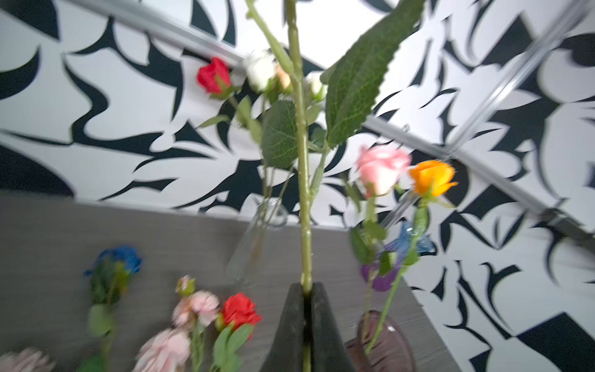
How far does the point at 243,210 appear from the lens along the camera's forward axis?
679 millimetres

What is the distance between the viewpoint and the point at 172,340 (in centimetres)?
33.2

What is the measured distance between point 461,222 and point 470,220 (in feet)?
0.093

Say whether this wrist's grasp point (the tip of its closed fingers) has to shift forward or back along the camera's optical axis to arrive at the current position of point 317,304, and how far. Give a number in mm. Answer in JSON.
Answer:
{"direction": "back", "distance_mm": 18}

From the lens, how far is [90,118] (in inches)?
16.46

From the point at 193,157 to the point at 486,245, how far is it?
91.0cm

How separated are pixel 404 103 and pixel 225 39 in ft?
1.663

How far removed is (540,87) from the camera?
62.2cm

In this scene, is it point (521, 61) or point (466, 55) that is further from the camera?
point (521, 61)

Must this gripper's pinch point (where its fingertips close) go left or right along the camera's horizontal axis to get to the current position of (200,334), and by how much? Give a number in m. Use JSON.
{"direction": "left", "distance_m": 0.188}

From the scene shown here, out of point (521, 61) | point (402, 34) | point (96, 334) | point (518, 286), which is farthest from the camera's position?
point (521, 61)

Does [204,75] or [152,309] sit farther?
[152,309]

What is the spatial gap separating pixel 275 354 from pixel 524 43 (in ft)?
3.193

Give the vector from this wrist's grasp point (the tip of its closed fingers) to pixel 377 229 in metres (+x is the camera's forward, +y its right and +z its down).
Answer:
(0.168, 0.092, 0.010)

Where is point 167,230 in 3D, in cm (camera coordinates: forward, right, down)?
(51.8, -34.6, 12.3)

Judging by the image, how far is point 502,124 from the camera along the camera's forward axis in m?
0.685

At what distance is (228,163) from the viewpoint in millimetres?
571

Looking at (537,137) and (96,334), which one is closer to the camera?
(96,334)

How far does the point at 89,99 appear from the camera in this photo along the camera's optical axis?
1.309 ft

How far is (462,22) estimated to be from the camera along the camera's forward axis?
0.523 m

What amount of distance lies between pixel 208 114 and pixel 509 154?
2.926ft

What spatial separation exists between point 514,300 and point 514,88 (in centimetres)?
61.2

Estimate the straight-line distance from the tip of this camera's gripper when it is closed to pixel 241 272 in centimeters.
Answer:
43.8

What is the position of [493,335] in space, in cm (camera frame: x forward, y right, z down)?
(61.0, 55.4, 43.6)

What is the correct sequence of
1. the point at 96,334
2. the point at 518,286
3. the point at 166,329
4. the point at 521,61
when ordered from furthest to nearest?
1. the point at 521,61
2. the point at 518,286
3. the point at 166,329
4. the point at 96,334

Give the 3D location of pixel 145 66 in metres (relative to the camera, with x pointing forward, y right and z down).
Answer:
(0.396, -0.307, -0.199)

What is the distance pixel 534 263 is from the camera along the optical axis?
0.568 metres
